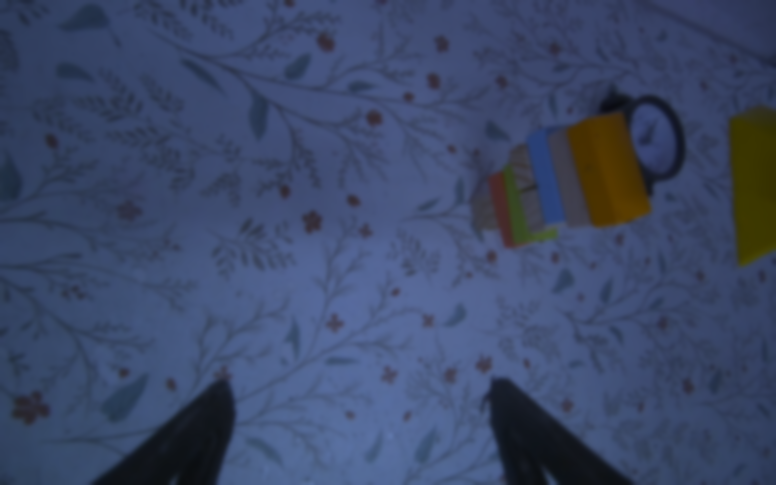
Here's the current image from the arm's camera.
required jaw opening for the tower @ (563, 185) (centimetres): 6
